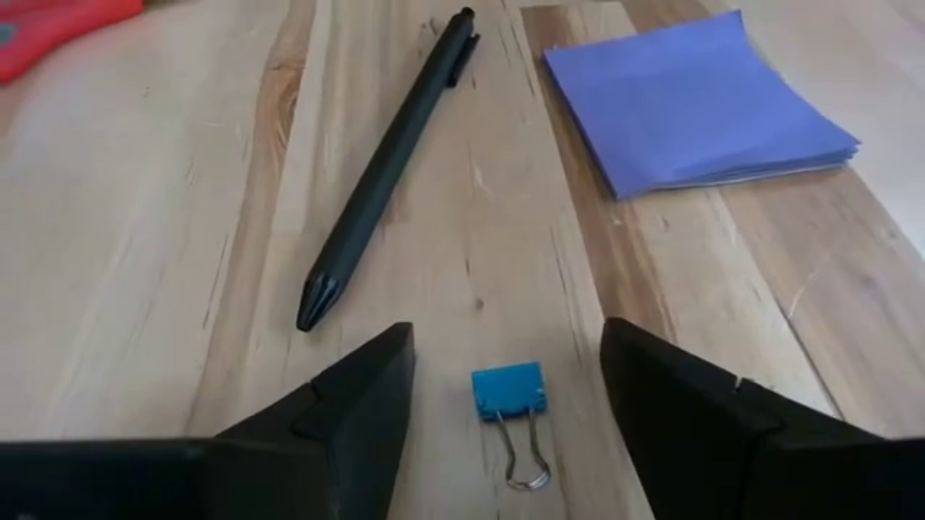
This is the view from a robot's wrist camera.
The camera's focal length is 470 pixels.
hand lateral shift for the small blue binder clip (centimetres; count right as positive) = -0.5
